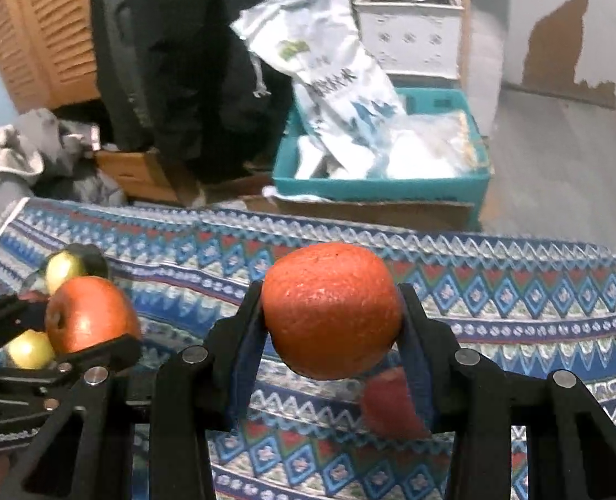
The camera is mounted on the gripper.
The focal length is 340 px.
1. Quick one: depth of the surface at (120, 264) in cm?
The surface at (120, 264) sits about 45.8cm away.
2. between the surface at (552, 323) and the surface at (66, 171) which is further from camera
The surface at (66, 171) sits farther back.
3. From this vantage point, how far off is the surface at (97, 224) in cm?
Around 50.2cm.
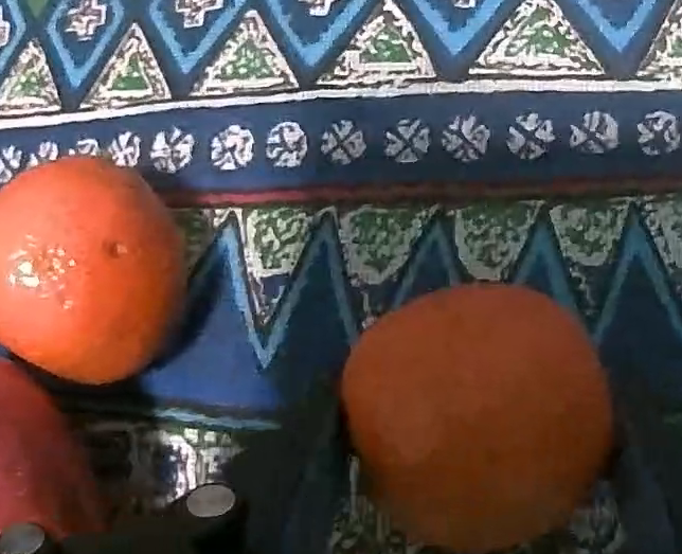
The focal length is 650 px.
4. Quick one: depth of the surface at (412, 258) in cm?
The surface at (412, 258) sits about 13.9cm away.
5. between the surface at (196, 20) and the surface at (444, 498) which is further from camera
The surface at (196, 20) sits farther back.
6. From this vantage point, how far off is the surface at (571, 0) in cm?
Around 13.6cm.
